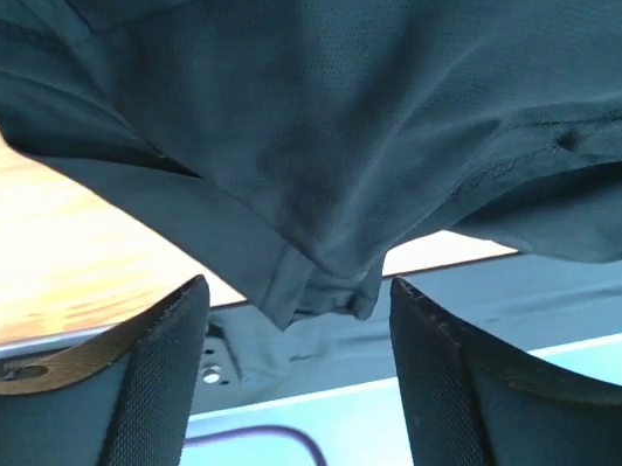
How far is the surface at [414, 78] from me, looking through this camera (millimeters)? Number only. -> 139
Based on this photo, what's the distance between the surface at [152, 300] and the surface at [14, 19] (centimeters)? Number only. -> 14.4
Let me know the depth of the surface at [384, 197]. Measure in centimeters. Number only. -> 18.4
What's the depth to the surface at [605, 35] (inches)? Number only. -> 5.4
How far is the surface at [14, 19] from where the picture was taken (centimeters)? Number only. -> 12.4
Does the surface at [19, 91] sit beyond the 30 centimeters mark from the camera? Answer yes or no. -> no
